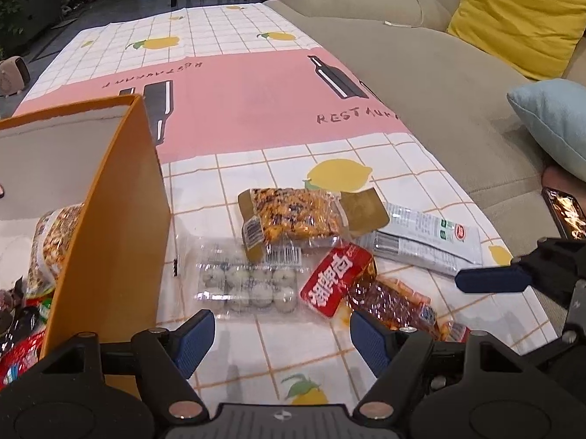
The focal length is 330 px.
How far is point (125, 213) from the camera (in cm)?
16.0
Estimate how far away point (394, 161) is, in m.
0.33
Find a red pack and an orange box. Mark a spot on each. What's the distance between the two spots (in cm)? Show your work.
Red pack: pixel (337, 278), depth ≈ 22.4 cm
Orange box: pixel (115, 217), depth ≈ 14.7 cm
Gap in the image plane ≈ 12.8 cm
Depth gap = 22.4 - 14.7 = 7.7 cm
Total distance = √(gap in the image plane² + depth gap²) = √(12.8² + 7.7²) = 14.9 cm
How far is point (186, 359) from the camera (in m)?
0.10
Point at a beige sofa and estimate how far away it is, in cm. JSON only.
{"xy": [433, 78], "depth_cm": 50.1}
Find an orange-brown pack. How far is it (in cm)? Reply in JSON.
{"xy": [294, 213], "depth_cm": 23.5}
